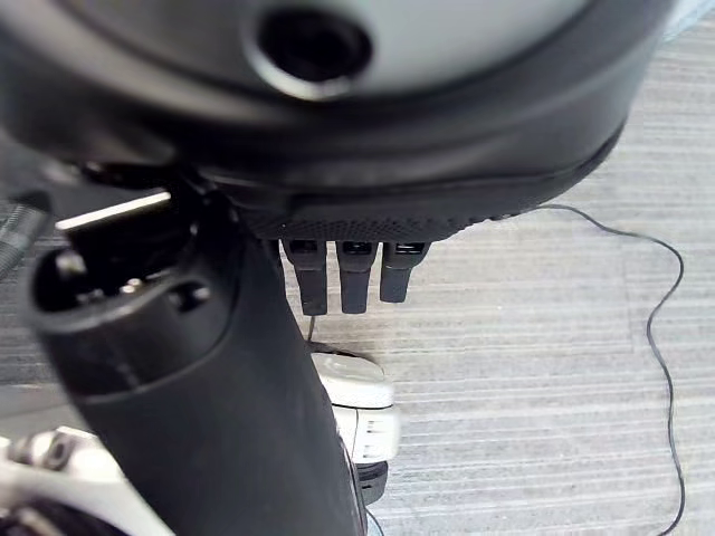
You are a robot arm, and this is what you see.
1. I want the one farther from the camera, the point at (676, 103) or the point at (343, 509).
point at (676, 103)
2. how far apart the point at (66, 383) and the point at (36, 515)
(Unit: inches)
5.1
3. How far does the point at (663, 474) lie from the point of view of this shot (inches)?
25.3
4. For this image, determine the depth of the point at (66, 383). (Unit: inches)
2.0
5. The point at (36, 515): less than 10 inches from camera?
yes
6. Estimate the distance from the camera to the point at (626, 329). (Unit: inches)
26.3
7. Depth reading at the point at (546, 449) (inches)?
25.2
8. Let me check the distance from the point at (546, 449) to the point at (626, 329). (Unit: inches)
11.1
